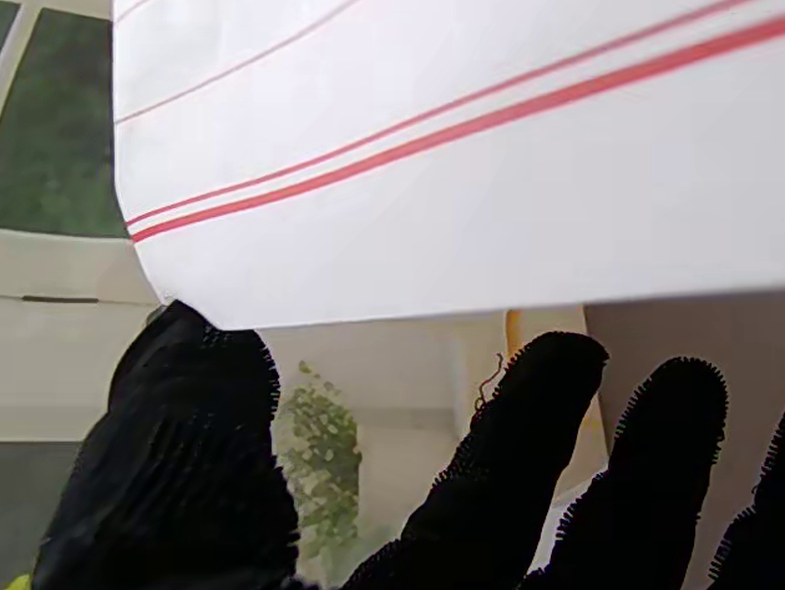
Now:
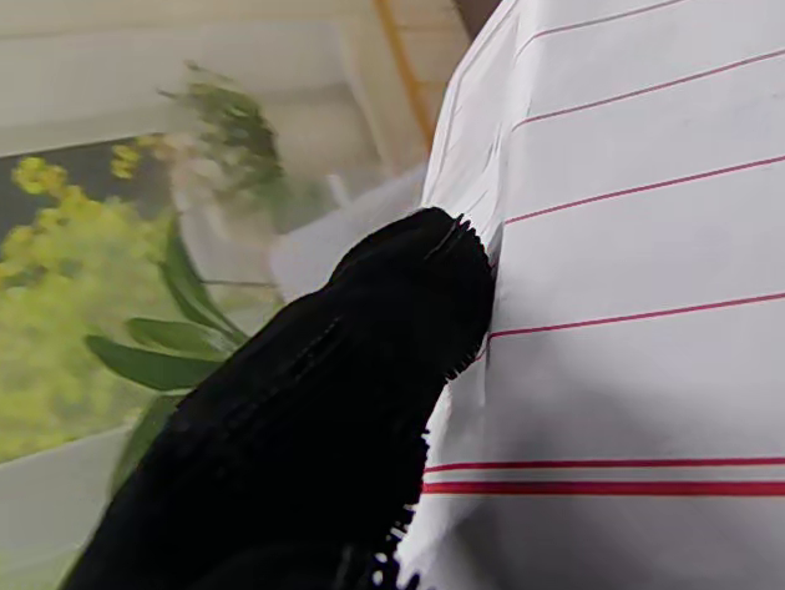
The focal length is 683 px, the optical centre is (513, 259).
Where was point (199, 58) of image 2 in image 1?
[312, 359]
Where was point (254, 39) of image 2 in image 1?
[371, 344]
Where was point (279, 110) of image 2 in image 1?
[373, 431]
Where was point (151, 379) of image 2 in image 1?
out of view
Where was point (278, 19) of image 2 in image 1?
[401, 325]
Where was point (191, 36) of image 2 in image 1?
[310, 332]
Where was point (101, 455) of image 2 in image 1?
out of view
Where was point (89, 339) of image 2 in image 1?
out of view
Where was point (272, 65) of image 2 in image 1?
[380, 377]
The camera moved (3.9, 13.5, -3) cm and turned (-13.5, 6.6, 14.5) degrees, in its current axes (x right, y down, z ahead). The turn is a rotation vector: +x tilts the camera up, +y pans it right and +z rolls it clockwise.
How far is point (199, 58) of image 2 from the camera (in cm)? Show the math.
Match in image 1: (312, 359)
Lens distortion: small
Corrected for the turn = (312, 359) rotated by (13.5, -6.6, -14.5) degrees = (240, 258)
Disparity in y = 258 − 58 = 200 px
Pixels from centre = 258 − 259 = -1 px
Depth = (focal length × move down − pixels from centre × move ahead) / disparity = (683 × 13.5 − (-1) × (-3)) / 200 = (9220.5 − 3) / 200 = 9217.5 / 200 = 46.1 cm
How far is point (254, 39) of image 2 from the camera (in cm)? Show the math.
Match in image 1: (371, 344)
Lens distortion: small
Corrected for the turn = (371, 344) rotated by (13.5, -6.6, -14.5) degrees = (295, 228)
Disparity in y = 228 − 39 = 189 px
Pixels from centre = 228 − 259 = -31 px
Depth = (focal length × move down − pixels from centre × move ahead) / disparity = (683 × 13.5 − (-31) × (-3)) / 189 = (9220.5 − 93) / 189 = 9127.5 / 189 = 48.3 cm
